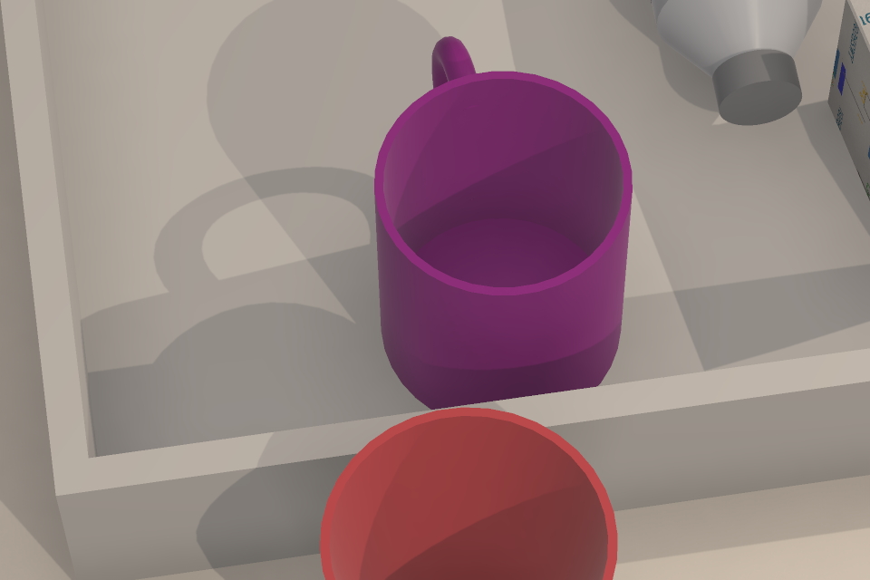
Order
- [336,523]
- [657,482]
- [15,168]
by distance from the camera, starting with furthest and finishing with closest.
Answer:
1. [15,168]
2. [657,482]
3. [336,523]

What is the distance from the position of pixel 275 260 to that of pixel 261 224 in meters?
0.016

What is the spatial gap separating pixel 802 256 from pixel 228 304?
20.5 centimetres

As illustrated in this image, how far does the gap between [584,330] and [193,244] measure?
161 mm

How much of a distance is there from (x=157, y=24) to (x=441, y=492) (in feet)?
0.829

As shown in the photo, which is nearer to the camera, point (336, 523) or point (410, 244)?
point (336, 523)

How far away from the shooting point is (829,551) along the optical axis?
121.1 centimetres

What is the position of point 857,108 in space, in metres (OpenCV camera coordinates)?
(0.149, -0.064, 1.252)

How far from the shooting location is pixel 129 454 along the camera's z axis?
1.148 m

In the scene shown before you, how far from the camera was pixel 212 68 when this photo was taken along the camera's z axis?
1.300 m

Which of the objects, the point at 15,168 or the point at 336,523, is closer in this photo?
the point at 336,523

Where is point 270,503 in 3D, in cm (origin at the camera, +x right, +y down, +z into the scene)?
(-5.4, 7.0, 117.1)

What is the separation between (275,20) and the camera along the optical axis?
4.297 ft

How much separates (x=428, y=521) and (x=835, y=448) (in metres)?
0.145

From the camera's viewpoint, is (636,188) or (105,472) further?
(636,188)

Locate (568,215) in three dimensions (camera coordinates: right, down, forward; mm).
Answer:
(47, -26, 1246)

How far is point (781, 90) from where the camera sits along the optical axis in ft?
4.101

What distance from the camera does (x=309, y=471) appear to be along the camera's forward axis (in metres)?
1.154

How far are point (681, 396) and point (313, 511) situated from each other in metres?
0.130

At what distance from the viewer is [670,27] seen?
1.267 m

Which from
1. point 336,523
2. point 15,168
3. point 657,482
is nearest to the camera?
point 336,523

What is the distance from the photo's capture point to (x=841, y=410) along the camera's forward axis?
1.175 m

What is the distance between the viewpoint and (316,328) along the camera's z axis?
1.250 m
